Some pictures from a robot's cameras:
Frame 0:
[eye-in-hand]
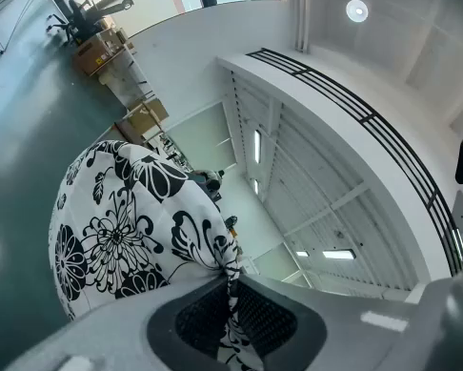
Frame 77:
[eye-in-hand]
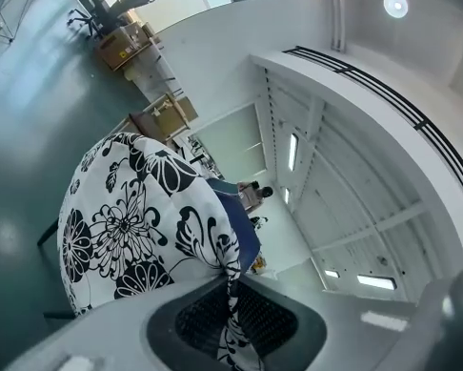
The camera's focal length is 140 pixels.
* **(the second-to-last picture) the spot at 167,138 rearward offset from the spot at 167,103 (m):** 0.79
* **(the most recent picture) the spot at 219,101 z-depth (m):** 3.32
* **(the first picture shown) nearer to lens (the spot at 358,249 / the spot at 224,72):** spot at 358,249
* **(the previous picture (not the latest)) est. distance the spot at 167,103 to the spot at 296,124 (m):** 2.91
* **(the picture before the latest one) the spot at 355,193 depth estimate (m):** 1.70
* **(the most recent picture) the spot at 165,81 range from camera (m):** 2.28
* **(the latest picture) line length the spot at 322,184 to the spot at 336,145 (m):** 1.19
